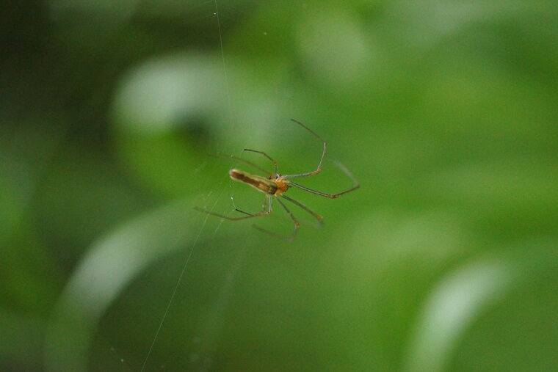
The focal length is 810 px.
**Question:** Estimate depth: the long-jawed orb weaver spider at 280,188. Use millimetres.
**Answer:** Around 130 millimetres

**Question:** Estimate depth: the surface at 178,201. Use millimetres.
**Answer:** Around 141 millimetres

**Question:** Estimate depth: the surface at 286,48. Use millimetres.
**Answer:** Around 140 millimetres

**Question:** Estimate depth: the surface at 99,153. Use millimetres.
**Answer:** Around 142 millimetres

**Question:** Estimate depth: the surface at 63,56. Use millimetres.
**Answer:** Around 141 millimetres

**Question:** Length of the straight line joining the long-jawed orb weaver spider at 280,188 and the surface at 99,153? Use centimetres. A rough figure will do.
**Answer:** Around 3 centimetres

